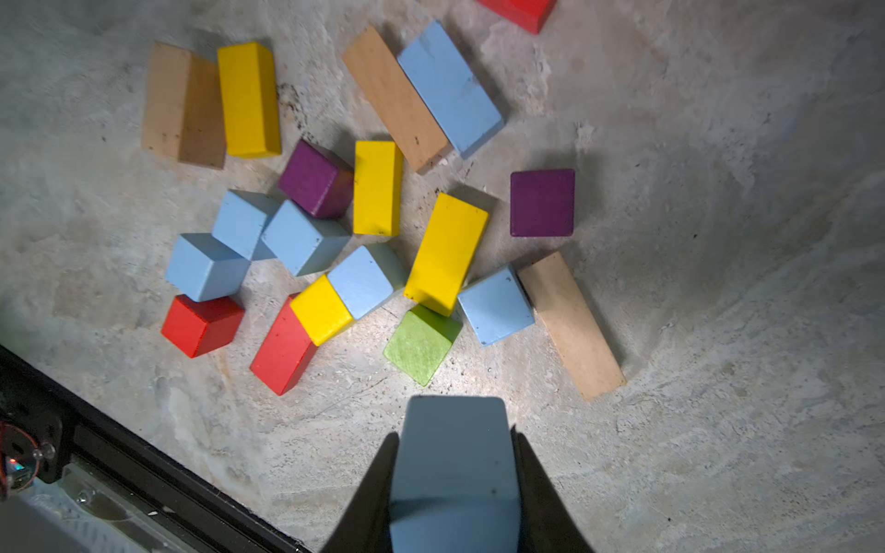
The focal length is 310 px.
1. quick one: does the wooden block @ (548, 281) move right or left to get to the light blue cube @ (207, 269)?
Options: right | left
left
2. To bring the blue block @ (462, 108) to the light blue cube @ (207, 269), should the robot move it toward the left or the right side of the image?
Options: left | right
left
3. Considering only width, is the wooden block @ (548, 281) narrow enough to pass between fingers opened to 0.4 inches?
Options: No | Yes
No
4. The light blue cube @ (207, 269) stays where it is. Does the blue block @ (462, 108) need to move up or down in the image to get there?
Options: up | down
down
